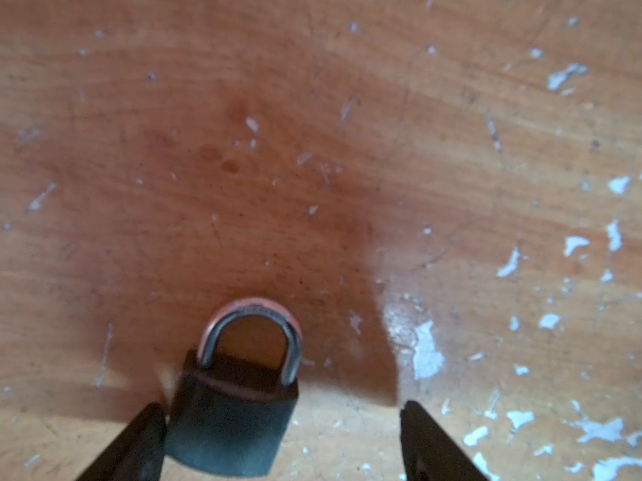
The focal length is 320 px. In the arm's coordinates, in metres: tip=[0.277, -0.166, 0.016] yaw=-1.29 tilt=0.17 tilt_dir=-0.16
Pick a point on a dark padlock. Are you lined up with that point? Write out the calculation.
Dark padlock: at (231, 421)
Going straight down, the gripper lands at: (278, 420)
Gap right in the image: about -0.012 m
Gap up in the image: about 0.009 m
Image right, in the arm's axes = (cos(yaw), sin(yaw)) = (cos(-1.29), sin(-1.29)) = (0.277, -0.961)
Image up, in the arm's axes = (-sin(yaw), cos(yaw)) = (0.961, 0.277)
Move = gap right * image right + gap up * image up = -0.012 * (0.277, -0.961) + 0.009 * (0.961, 0.277) = (0.005, 0.014) m
New position = tip + move = (0.277, -0.166) + (0.005, 0.014) = (0.282, -0.152) m
Distance to move = sqrt(0.005^2 + 0.014^2) = 0.015 m
Lined up (within 0.02 m)? 0.015 < 0.02, so yes
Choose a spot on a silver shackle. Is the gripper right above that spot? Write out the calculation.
Silver shackle: at (250, 337)
Going straight down, the gripper lands at: (278, 420)
Gap right in the image: about -0.007 m
Gap up in the image: about 0.023 m
Image right, in the arm's axes = (cos(yaw), sin(yaw)) = (cos(-1.29), sin(-1.29)) = (0.277, -0.961)
Image up, in the arm's axes = (-sin(yaw), cos(yaw)) = (0.961, 0.277)
Move = gap right * image right + gap up * image up = -0.007 * (0.277, -0.961) + 0.023 * (0.961, 0.277) = (0.020, 0.013) m
New position = tip + move = (0.277, -0.166) + (0.020, 0.013) = (0.297, -0.153) m
Distance to move = sqrt(0.020^2 + 0.013^2) = 0.024 m
Lined up (within 0.02 m)? 0.024 >= 0.02, so no
